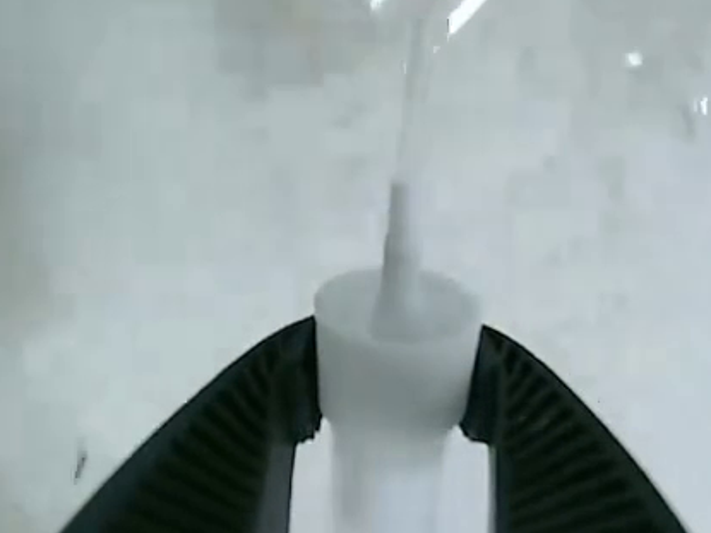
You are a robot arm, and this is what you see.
What depth would a depth sensor at the camera report for the point at (684, 353)?
Options: 0.124 m | 0.026 m | 0.272 m | 0.057 m
0.272 m
What depth would a depth sensor at the camera report for the point at (555, 84)?
Options: 0.410 m | 0.128 m | 0.229 m
0.229 m
What depth would a depth sensor at the camera report for the point at (124, 151)?
Options: 0.201 m | 0.050 m | 0.405 m | 0.100 m
0.201 m
What depth would a depth sensor at the camera report for the point at (55, 206)?
Options: 0.108 m | 0.690 m | 0.201 m | 0.372 m
0.201 m
What depth would a depth sensor at the camera report for the point at (622, 211)?
Options: 0.247 m | 0.504 m
0.247 m
What depth would a depth sensor at the camera report for the point at (93, 436)?
Options: 2.138 m | 0.469 m | 1.002 m | 0.220 m
0.220 m
distance from camera to the point at (101, 268)?
Options: 0.348 m | 0.208 m
0.208 m
